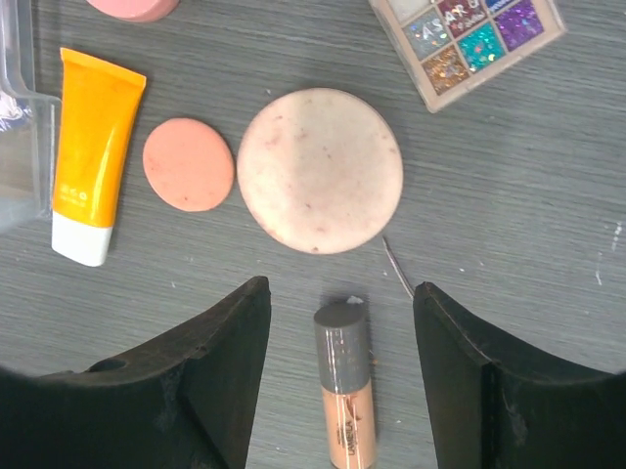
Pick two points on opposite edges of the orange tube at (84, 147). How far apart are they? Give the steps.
Physical size: about 11.5 cm
Endpoints: (61, 253), (104, 61)
Apparent size = sqrt((104 - 61)^2 + (253 - 61)^2) = 197 px
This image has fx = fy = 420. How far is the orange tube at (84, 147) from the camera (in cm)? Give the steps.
Distance from the camera = focal length * physical size / apparent size = 420 * 11.5 / 197 = 24.5 cm
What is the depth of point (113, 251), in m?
0.267
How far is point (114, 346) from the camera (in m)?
0.294
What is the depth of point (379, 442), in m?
0.299
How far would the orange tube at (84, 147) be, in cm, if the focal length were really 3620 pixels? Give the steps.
Distance from the camera = focal length * physical size / apparent size = 3620 * 11.5 / 197 = 211.3 cm
